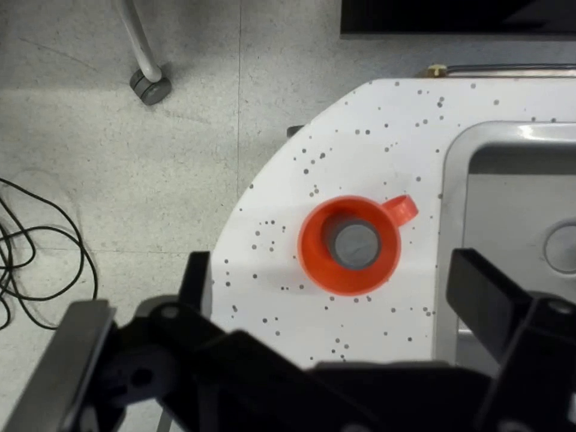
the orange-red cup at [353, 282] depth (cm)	27.1
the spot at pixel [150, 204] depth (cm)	86.6
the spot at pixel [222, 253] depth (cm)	29.7
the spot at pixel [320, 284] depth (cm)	25.8
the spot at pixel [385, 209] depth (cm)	25.3
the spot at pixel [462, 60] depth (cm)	83.4
